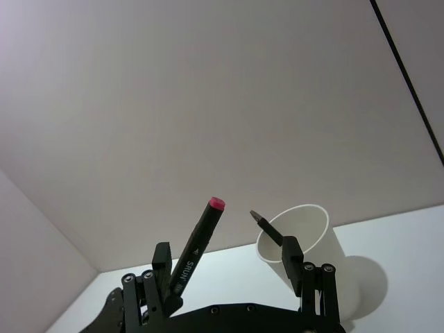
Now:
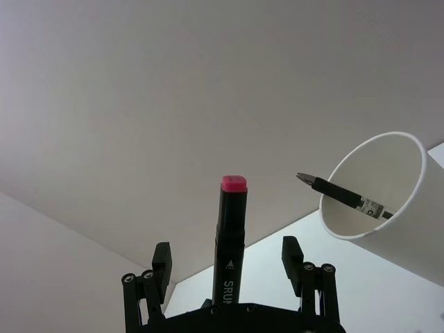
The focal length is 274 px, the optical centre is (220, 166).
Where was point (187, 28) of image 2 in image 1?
[211, 79]
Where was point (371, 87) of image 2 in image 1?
[317, 170]
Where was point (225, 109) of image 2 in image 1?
[213, 143]
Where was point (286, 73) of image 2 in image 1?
[266, 138]
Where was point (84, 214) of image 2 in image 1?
[40, 178]
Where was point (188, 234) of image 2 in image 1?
[134, 229]
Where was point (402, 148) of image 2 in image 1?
[318, 217]
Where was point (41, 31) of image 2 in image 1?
[96, 27]
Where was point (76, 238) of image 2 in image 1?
[20, 198]
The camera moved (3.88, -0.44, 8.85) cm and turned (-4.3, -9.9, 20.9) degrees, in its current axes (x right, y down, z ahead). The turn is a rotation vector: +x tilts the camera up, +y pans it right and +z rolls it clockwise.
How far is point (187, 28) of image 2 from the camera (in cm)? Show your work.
Match in image 1: (211, 79)
Lens distortion: small
Corrected for the turn = (211, 79) rotated by (4.3, 9.9, -20.9) degrees = (223, 57)
Shift in x = 223 − 187 = 36 px
Pixels from centre = 223 − 220 = 3 px
Depth = (focal length × move right − pixels from centre × move ahead) ÷ shift = (274 × 3.88 − 3 × 8.85) ÷ 36 = (1063.12 − 26.55) ÷ 36 = 1036.57 ÷ 36 = 28.8 cm
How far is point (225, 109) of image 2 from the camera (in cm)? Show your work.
Match in image 1: (213, 143)
Lens distortion: small
Corrected for the turn = (213, 143) rotated by (4.3, 9.9, -20.9) degrees = (248, 118)
Shift in x = 248 − 225 = 23 px
Pixels from centre = 248 − 220 = 28 px
Depth = (focal length × move right − pixels from centre × move ahead) ÷ shift = (274 × 3.88 − 28 × 8.85) ÷ 23 = (1063.12 − 247.8) ÷ 23 = 815.32 ÷ 23 = 35.4 cm
